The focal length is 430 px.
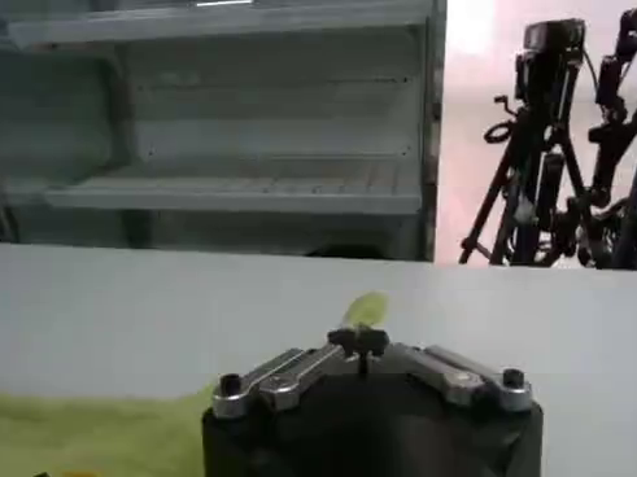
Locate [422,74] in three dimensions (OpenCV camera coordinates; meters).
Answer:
(0.278, -0.436, 1.134)

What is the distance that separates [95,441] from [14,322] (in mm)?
203

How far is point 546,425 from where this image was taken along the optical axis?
0.809 feet

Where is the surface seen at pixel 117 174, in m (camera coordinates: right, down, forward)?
(-0.566, -0.181, 1.254)

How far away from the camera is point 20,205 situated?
104.7 centimetres

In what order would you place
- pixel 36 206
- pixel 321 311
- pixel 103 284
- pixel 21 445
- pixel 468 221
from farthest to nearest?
1. pixel 468 221
2. pixel 36 206
3. pixel 103 284
4. pixel 321 311
5. pixel 21 445

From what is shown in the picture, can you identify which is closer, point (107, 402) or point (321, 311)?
point (107, 402)

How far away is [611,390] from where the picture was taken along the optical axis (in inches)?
10.55

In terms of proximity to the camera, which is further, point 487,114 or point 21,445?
point 487,114

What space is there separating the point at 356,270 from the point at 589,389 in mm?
243

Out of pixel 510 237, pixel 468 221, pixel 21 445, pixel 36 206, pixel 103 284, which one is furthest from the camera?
pixel 468 221

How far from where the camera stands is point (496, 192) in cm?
112.1

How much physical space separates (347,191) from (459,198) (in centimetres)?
45.7

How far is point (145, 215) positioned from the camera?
145.2 centimetres

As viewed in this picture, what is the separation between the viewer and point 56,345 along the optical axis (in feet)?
1.194

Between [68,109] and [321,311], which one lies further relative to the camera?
[68,109]

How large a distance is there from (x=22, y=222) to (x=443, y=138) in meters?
1.117

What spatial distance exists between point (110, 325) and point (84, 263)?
165 millimetres

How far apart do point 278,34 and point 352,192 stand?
547 millimetres

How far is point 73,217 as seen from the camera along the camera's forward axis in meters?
1.270

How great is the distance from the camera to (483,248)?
123.8cm

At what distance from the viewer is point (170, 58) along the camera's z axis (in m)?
1.279

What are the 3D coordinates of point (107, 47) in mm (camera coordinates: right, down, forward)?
(-603, -547, 1275)
